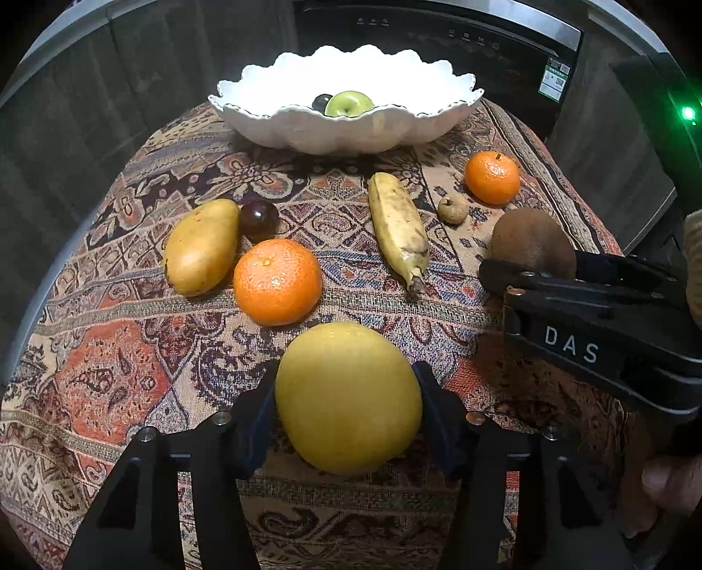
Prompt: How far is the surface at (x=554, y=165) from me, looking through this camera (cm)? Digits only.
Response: 22.8

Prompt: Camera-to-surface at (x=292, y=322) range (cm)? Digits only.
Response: 13.3

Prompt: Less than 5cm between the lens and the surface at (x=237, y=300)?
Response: no

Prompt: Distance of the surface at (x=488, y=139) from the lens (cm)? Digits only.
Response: 24.5

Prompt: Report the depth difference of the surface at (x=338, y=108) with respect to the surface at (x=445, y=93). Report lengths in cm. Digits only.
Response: -3.7

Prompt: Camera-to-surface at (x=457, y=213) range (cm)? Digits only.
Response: 16.7

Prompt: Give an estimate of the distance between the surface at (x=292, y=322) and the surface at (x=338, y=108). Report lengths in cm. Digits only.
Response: 18.8

